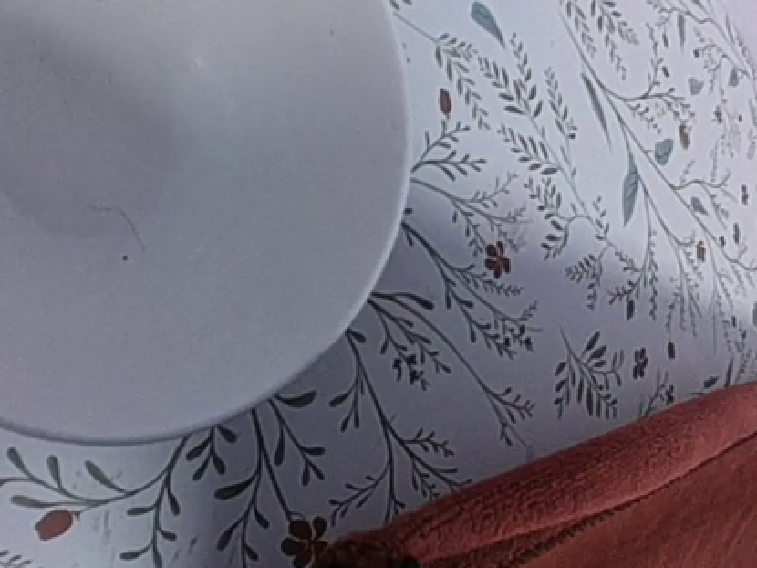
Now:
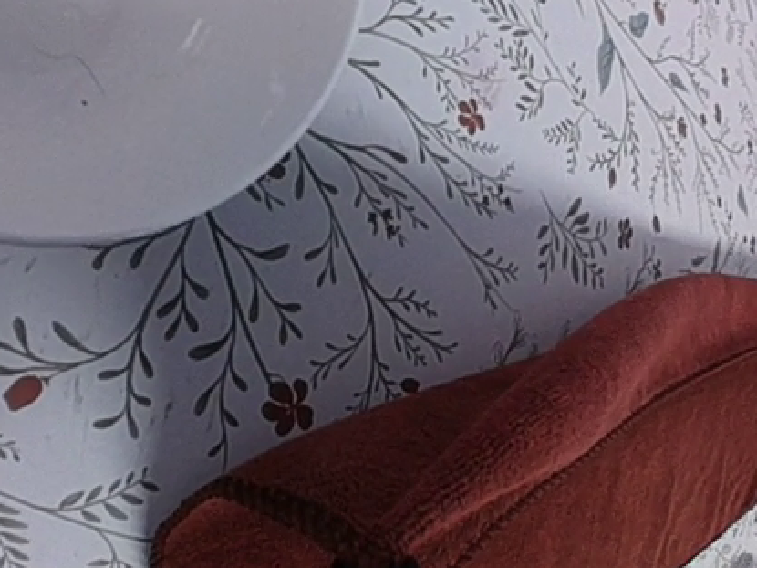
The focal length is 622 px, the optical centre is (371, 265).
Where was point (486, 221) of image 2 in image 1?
[506, 362]
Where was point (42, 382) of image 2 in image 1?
[73, 516]
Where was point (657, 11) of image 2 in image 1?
[682, 136]
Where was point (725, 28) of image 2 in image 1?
[746, 144]
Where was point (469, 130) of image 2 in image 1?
[495, 273]
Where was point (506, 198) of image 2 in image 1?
[526, 338]
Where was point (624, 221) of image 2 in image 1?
[640, 351]
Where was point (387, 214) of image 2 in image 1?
[411, 360]
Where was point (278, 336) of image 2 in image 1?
[301, 478]
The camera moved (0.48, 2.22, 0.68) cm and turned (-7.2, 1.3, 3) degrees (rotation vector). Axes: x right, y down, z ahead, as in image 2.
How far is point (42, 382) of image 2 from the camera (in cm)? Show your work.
Same point in image 1: (73, 516)
Lens distortion: too large to triangulate
Depth ~ 14.0 cm
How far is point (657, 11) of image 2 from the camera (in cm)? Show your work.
Same point in image 1: (682, 136)
Lens distortion: too large to triangulate
Depth ~ 33.4 cm
